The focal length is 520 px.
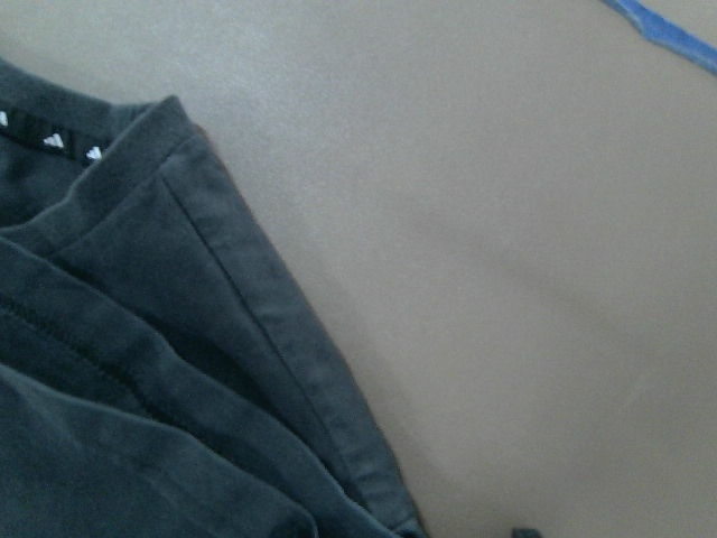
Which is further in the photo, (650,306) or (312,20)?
(312,20)

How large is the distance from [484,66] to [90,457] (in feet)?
0.58

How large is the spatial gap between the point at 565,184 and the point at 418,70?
62mm

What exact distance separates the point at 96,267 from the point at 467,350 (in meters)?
0.12

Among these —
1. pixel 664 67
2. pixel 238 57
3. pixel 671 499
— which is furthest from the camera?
pixel 238 57

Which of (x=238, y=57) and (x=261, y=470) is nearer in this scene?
(x=261, y=470)

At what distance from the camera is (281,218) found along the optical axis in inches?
6.79

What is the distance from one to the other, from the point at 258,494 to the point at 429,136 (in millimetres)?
124

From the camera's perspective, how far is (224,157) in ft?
0.59

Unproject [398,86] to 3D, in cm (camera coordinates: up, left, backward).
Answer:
(6.1, -1.3, -17.5)

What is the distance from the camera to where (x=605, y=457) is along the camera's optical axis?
14.7 cm

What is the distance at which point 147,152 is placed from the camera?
0.553ft

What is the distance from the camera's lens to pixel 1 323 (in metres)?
0.17

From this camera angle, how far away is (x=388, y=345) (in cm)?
16.1

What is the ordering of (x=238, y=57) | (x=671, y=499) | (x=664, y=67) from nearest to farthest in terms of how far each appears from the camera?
(x=671, y=499)
(x=664, y=67)
(x=238, y=57)

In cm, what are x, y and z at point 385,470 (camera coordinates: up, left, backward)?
(-6.0, -0.8, -15.2)

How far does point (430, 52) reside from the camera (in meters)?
0.18

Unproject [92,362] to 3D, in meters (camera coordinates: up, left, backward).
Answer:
(-0.030, 0.086, -0.166)

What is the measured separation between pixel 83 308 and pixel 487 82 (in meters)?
0.15

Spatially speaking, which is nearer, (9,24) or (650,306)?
(650,306)

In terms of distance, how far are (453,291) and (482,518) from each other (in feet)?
0.22

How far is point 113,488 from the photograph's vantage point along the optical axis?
0.16 metres

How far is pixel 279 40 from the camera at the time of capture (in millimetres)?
184
